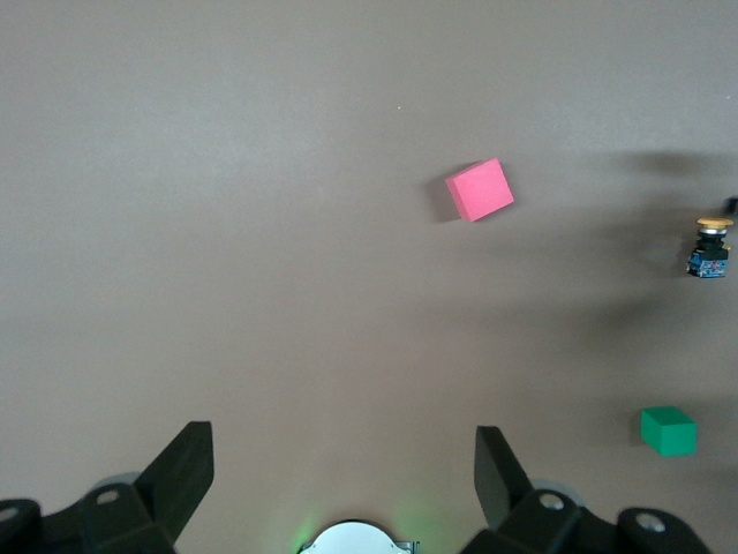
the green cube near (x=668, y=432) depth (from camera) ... 64 centimetres
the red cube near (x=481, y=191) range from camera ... 56 centimetres
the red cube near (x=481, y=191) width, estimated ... 7 centimetres
